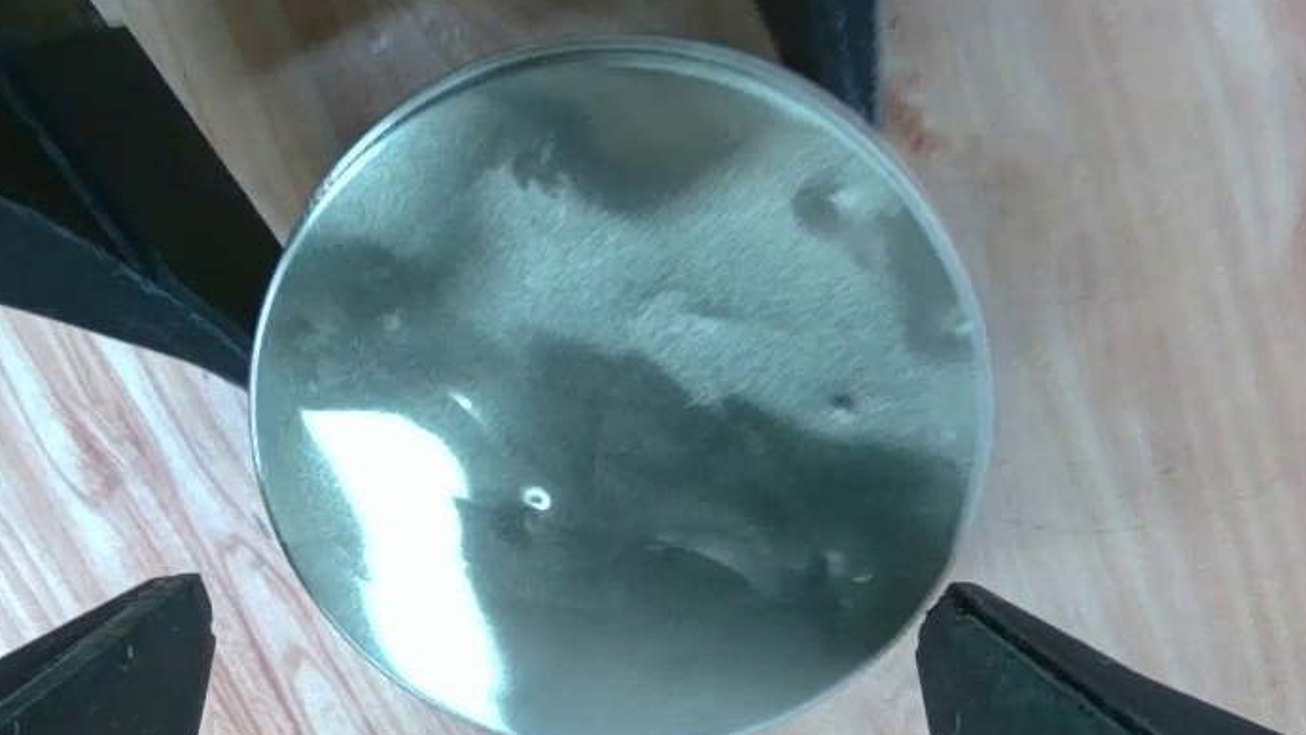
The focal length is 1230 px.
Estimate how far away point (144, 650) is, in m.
0.128
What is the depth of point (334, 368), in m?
0.134
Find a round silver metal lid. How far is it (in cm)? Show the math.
Pixel: (623, 374)
Edges: (252, 395), (988, 395)
Size in the image = 988 - 252 = 736 px
Real size: about 8.0 cm
Distance = focal length * real size / size in the image = 1230 * 8.0 / 736 = 13.4 cm
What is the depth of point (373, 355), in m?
0.133
